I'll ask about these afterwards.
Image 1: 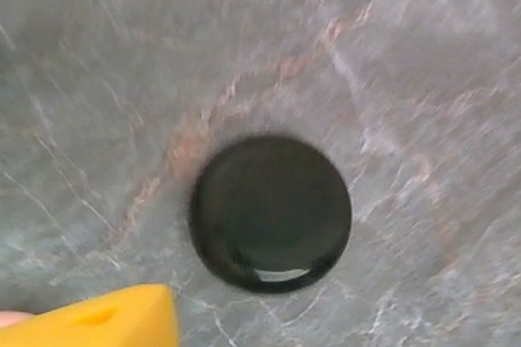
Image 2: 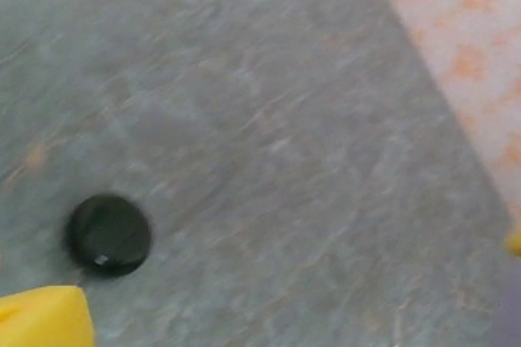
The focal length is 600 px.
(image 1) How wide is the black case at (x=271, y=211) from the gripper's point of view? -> Close to 49 millimetres.
